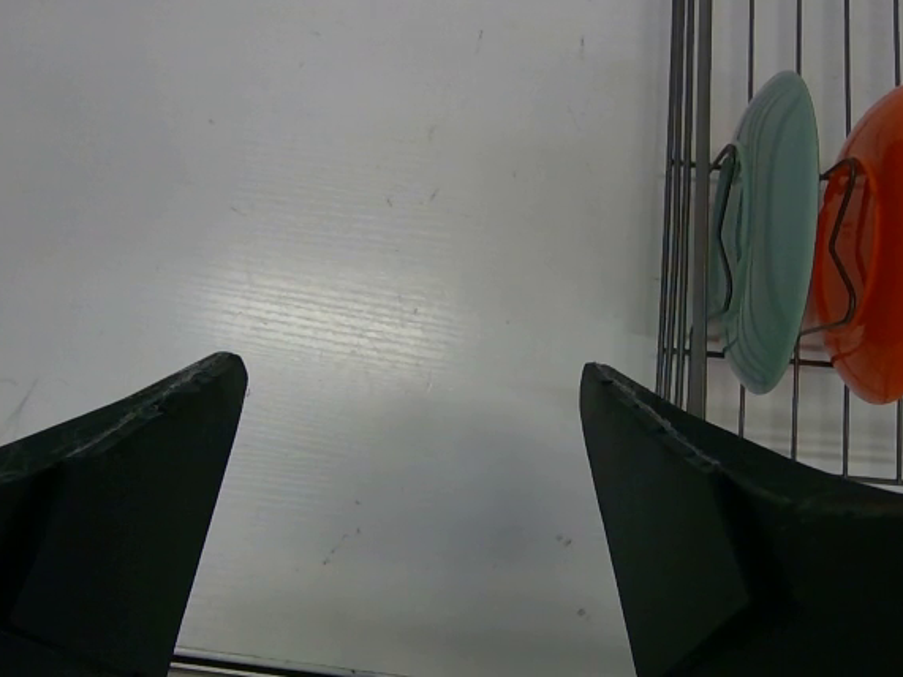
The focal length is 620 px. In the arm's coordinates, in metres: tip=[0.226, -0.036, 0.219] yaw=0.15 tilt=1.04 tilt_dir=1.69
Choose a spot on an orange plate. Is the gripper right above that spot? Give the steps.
Orange plate: pixel (881, 351)
Where the gripper would land: (401, 390)
Error right in the picture ≈ 0.205 m
Error up in the picture ≈ 0.016 m
Picture right, in the arm's axes = (cos(yaw), sin(yaw)) = (cos(0.15), sin(0.15)) = (0.989, 0.149)
Picture up, in the arm's axes = (-sin(yaw), cos(yaw)) = (-0.149, 0.989)
Move = error right × picture right + error up × picture up = 0.205 × (0.989, 0.149) + 0.016 × (-0.149, 0.989) = (0.200, 0.046) m
Goal = tip + move = (0.226, -0.036) + (0.200, 0.046) = (0.426, 0.010) m
Distance to move = √(0.200² + 0.046²) = 0.205 m
Lined up (within 0.02 m)? 0.205 ≥ 0.02, so no
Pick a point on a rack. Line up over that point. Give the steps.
Rack: pixel (680, 375)
Where the gripper would land: (401, 390)
Error right in the picture ≈ 0.160 m
Error up in the picture ≈ 0.009 m
Picture right, in the arm's axes = (cos(yaw), sin(yaw)) = (cos(0.15), sin(0.15)) = (0.989, 0.149)
Picture up, in the arm's axes = (-sin(yaw), cos(yaw)) = (-0.149, 0.989)
Move = error right × picture right + error up × picture up = 0.160 × (0.989, 0.149) + 0.009 × (-0.149, 0.989) = (0.157, 0.033) m
Goal = tip + move = (0.226, -0.036) + (0.157, 0.033) = (0.383, -0.003) m
Distance to move = √(0.157² + 0.033²) = 0.160 m
Already lined up (within 0.02 m)? 0.160 ≥ 0.02, so no
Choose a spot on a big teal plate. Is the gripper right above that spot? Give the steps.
Big teal plate: pixel (769, 187)
Where the gripper would land: (401, 390)
Error right in the picture ≈ 0.144 m
Error up in the picture ≈ 0.078 m
Picture right, in the arm's axes = (cos(yaw), sin(yaw)) = (cos(0.15), sin(0.15)) = (0.989, 0.149)
Picture up, in the arm's axes = (-sin(yaw), cos(yaw)) = (-0.149, 0.989)
Move = error right × picture right + error up × picture up = 0.144 × (0.989, 0.149) + 0.078 × (-0.149, 0.989) = (0.131, 0.099) m
Goal = tip + move = (0.226, -0.036) + (0.131, 0.099) = (0.357, 0.063) m
Distance to move = √(0.131² + 0.099²) = 0.164 m
Lined up (within 0.02 m)? 0.164 ≥ 0.02, so no
